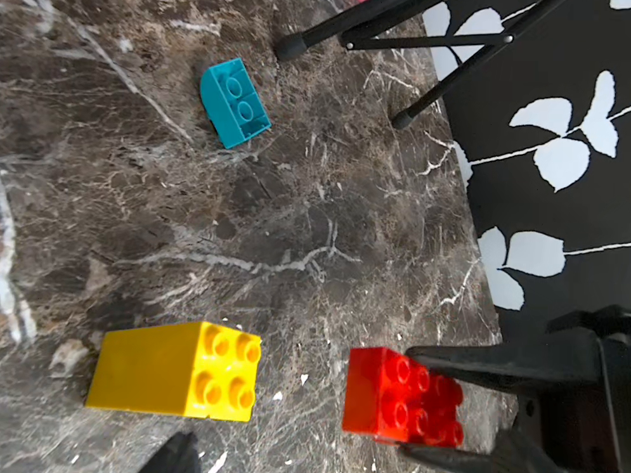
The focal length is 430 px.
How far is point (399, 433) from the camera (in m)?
0.17
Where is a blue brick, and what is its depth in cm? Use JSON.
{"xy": [238, 116], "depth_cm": 28.3}
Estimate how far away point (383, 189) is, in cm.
47.2
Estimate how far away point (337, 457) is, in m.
0.32
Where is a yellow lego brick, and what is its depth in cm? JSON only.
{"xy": [182, 369], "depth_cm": 16.0}
